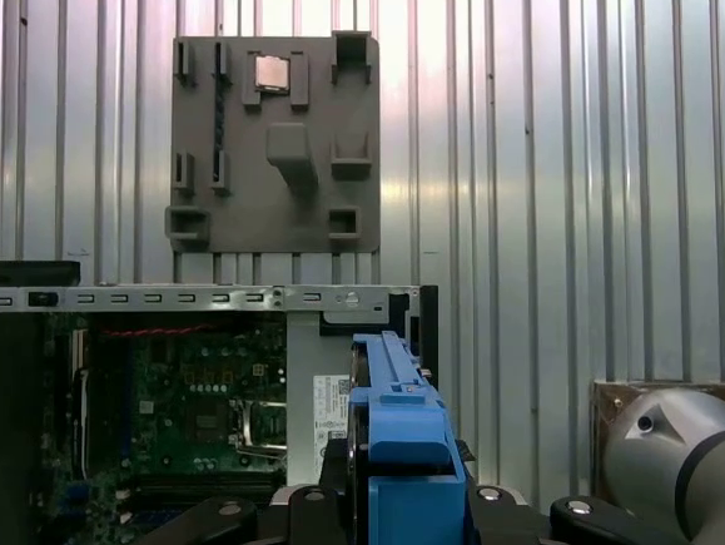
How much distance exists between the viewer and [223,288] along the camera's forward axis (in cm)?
32.5

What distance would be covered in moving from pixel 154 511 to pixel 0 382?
177 millimetres

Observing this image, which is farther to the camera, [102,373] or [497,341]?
[497,341]

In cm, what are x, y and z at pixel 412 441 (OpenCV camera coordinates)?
(1.1, 3.9, 11.4)

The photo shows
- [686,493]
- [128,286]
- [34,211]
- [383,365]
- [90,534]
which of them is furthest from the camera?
[34,211]

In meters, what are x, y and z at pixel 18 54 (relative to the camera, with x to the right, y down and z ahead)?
(-0.353, -0.223, 0.501)

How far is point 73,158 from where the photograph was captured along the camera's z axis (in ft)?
1.636

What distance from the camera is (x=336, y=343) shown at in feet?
1.116

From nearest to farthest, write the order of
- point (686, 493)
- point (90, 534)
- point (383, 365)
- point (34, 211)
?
point (383, 365) → point (686, 493) → point (90, 534) → point (34, 211)

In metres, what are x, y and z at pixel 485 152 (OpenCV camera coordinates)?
(0.126, -0.123, 0.509)

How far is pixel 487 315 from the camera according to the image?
503 mm

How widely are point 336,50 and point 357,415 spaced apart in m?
0.411

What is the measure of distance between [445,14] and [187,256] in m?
0.364

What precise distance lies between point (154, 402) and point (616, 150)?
52.8 centimetres

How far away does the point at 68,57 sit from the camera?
19.75 inches

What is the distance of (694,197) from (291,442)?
1.552 feet

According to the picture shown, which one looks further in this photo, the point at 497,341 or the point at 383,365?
the point at 497,341

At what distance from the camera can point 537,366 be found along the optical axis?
50.3cm

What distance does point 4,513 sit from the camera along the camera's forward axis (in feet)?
1.336

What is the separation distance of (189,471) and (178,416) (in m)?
0.054

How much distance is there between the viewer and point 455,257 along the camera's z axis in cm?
50.8

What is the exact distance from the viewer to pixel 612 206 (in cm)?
51.1

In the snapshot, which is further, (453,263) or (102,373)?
(453,263)
